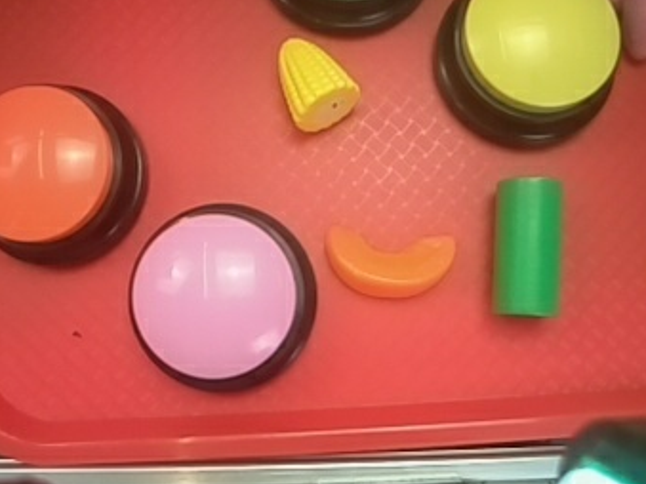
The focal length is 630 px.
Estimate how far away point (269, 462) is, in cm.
29.2
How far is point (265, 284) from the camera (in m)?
0.27
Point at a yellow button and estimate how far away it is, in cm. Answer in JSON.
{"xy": [542, 29], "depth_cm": 27.1}
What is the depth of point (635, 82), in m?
0.31
